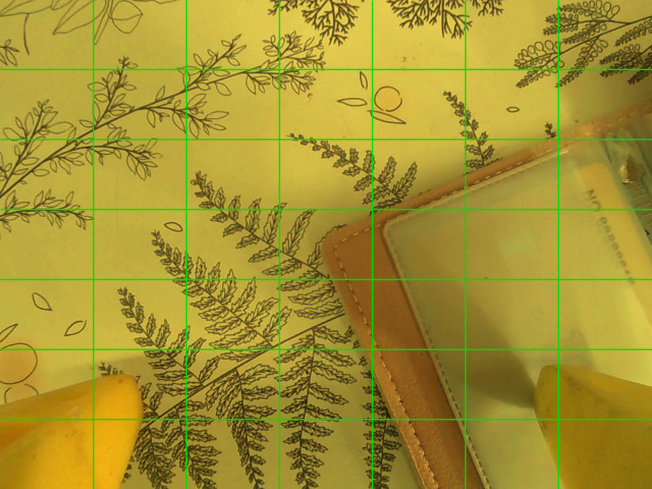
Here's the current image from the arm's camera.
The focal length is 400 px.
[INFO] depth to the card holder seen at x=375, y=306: 0.104 meters.
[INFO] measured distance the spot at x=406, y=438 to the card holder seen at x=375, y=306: 0.034 meters.
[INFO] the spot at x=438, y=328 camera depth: 0.103 meters.
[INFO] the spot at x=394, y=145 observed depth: 0.107 meters.
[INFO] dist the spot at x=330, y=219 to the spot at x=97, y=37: 0.086 meters.
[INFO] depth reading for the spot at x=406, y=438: 0.101 meters.
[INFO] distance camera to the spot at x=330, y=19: 0.110 meters.
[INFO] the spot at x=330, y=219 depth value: 0.107 meters.
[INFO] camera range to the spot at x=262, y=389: 0.105 meters.
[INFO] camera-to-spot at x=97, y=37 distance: 0.113 meters.
